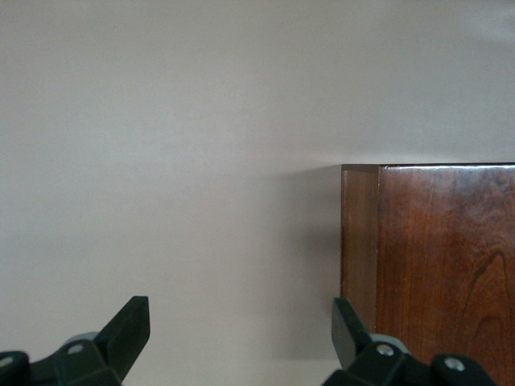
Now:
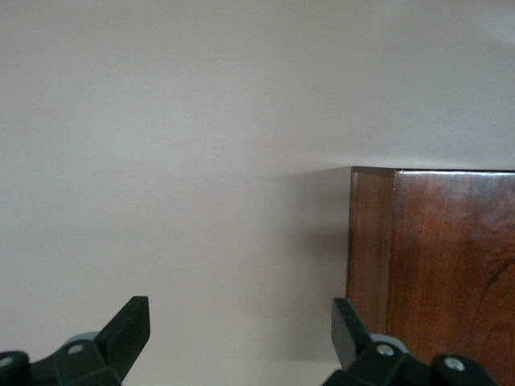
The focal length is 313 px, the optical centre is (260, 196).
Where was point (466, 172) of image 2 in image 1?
[449, 166]
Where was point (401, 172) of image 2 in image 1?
[385, 168]
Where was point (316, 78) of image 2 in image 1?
[303, 78]
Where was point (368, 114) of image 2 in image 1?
[356, 112]
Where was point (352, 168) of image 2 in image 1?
[342, 166]
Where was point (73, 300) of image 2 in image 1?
[71, 305]
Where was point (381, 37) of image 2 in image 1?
[366, 36]
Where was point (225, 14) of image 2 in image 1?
[212, 19]
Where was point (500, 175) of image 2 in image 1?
[483, 168]
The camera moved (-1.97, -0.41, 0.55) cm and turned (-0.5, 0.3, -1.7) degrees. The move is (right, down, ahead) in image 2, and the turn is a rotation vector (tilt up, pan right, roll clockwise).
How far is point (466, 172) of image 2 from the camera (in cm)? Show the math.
Same point in image 1: (449, 166)
Lens distortion: small
Corrected for the turn = (449, 166) rotated by (0.5, -0.3, 1.7) degrees = (448, 169)
Shift in x = 448 - 466 = -18 px
Pixels from centre = 448 - 260 = 188 px
Depth = (focal length × move right - pixels from centre × move ahead) / shift = (313 × (-1.97) - 188 × 0.55) / (-18) = (-616.61 - 103.4) / (-18) = -720.01 / (-18) = 40.0 cm
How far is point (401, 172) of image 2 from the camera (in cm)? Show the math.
Same point in image 1: (385, 168)
Lens distortion: small
Corrected for the turn = (385, 168) rotated by (0.5, -0.3, 1.7) degrees = (384, 169)
Shift in x = 384 - 401 = -17 px
Pixels from centre = 384 - 260 = 124 px
Depth = (focal length × move right - pixels from centre × move ahead) / shift = (313 × (-1.97) - 124 × 0.55) / (-17) = (-616.61 - 68.2) / (-17) = -684.81 / (-17) = 40.3 cm
